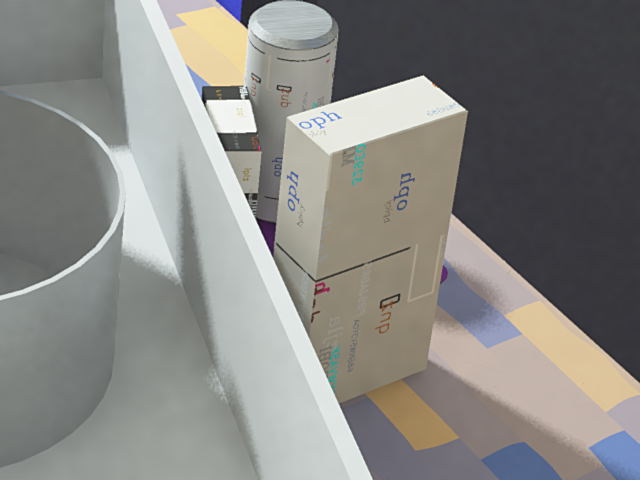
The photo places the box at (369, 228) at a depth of 102.9 cm.
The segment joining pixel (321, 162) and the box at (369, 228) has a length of 5.8 cm.
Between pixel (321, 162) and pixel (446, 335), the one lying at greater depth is pixel (446, 335).
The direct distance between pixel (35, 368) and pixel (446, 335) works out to 26.8 cm.
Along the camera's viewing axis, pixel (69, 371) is 102.7 cm out.
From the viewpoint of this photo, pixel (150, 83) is 119.5 cm away.
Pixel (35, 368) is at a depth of 100.4 cm.
